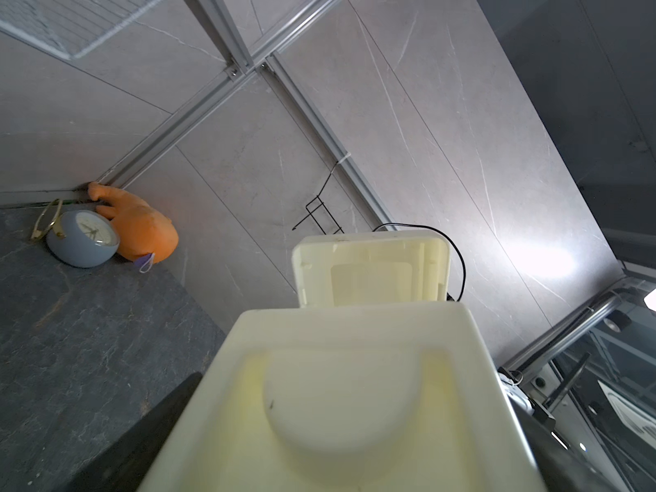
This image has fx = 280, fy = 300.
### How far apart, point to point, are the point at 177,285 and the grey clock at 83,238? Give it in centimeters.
22.6 cm

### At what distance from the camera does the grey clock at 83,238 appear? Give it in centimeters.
44.1 cm

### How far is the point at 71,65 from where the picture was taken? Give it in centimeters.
35.3 cm

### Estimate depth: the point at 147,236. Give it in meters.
0.542 m

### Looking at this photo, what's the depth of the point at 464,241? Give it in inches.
28.4 in

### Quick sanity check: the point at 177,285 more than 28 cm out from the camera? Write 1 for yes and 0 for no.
1

